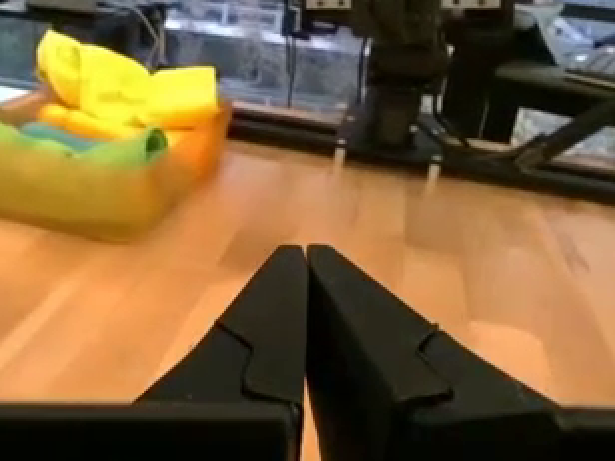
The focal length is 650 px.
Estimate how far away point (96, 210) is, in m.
0.505
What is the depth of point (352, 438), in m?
0.077
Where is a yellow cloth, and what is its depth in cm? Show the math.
Location: (104, 84)
Edge pixels: (39, 67), (218, 109)
Span in the image = sqrt((218 - 39)^2 + (109 - 67)^2) = 184 px
Physical span: about 19.5 cm
Depth = focal length * physical span / span in the image = 650 * 19.5 / 184 = 68.9 cm
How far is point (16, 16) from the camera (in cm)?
204.5
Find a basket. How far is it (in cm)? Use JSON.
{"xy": [90, 200], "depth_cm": 50.3}
